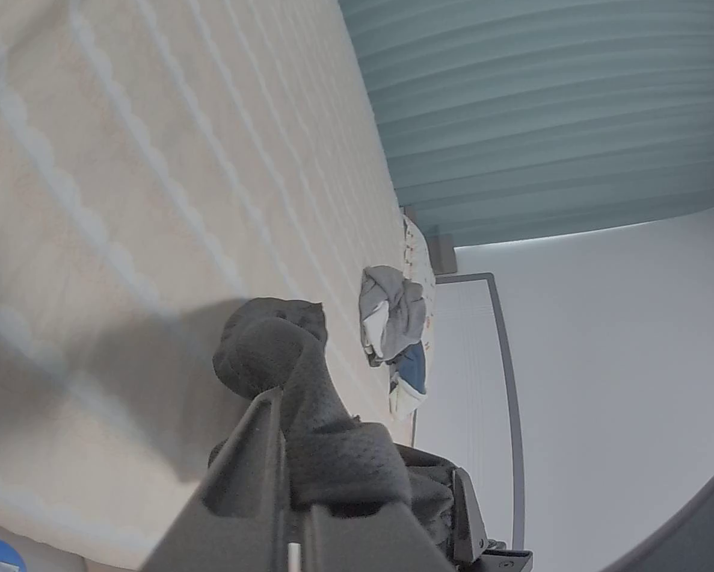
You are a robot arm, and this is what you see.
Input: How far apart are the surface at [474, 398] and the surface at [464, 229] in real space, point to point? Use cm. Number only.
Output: 109.1
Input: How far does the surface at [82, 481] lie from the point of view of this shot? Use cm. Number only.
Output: 12.4
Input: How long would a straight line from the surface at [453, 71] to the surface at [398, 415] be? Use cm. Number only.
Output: 151.1
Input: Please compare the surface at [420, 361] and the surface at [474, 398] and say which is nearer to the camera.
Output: surface at [420, 361]
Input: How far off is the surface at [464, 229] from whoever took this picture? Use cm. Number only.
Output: 199.4
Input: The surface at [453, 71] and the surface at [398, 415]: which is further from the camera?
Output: surface at [453, 71]
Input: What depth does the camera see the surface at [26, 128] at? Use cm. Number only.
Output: 9.1
